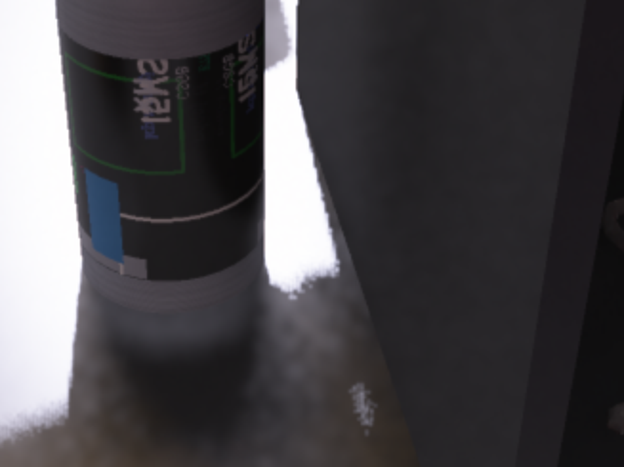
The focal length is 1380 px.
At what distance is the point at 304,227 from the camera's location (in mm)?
539

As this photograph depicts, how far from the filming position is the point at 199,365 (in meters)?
0.476

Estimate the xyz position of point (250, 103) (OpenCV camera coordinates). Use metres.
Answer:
(-0.021, -0.044, 0.464)

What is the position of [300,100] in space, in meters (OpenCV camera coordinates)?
(-0.005, -0.059, 0.607)

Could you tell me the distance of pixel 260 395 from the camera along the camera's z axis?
1.526 feet

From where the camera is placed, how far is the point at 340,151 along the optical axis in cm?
52.4

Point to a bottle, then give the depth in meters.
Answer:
(163,65), 0.434 meters

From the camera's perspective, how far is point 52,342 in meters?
0.484

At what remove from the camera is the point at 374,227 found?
47.4 centimetres

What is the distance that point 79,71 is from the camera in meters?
0.447

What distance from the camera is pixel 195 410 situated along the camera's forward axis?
45.9 centimetres
